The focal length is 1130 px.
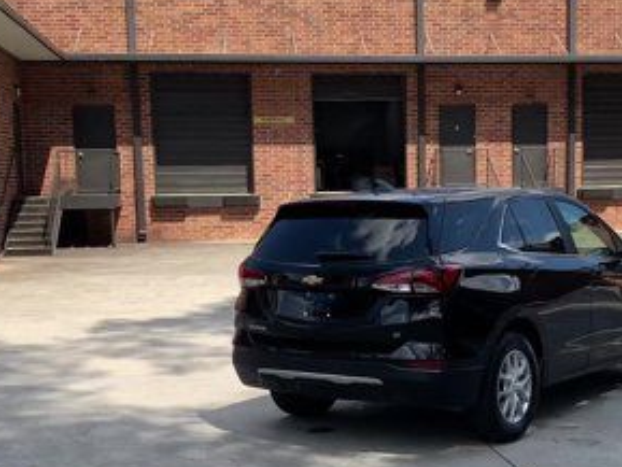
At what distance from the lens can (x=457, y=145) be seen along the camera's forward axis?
87.1 feet

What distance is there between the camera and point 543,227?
7.57 metres

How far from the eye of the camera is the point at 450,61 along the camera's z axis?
25759mm

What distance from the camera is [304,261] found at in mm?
6871

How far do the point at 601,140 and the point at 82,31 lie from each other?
40.1 feet

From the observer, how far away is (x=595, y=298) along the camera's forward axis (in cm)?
762

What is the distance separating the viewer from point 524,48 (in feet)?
86.6

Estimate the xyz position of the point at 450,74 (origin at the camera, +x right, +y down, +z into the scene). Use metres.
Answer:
(3.26, -3.70, 26.49)

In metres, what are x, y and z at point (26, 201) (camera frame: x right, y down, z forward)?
(-5.83, -0.64, 24.14)

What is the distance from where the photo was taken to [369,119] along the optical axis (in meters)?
27.3

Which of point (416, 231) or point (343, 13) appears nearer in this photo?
point (416, 231)

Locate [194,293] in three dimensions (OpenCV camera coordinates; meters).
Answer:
(-1.52, 0.80, 15.14)

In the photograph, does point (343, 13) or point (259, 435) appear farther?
point (343, 13)

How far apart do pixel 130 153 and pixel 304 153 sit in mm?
3906

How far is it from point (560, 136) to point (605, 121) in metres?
1.27

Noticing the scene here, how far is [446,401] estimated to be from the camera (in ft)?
21.0

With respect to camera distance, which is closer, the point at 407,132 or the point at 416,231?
the point at 416,231

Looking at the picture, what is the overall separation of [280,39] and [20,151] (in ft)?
20.3

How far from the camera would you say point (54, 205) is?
2400 centimetres

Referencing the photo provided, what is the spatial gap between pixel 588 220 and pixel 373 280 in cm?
238

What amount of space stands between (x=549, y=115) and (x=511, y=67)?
1460mm
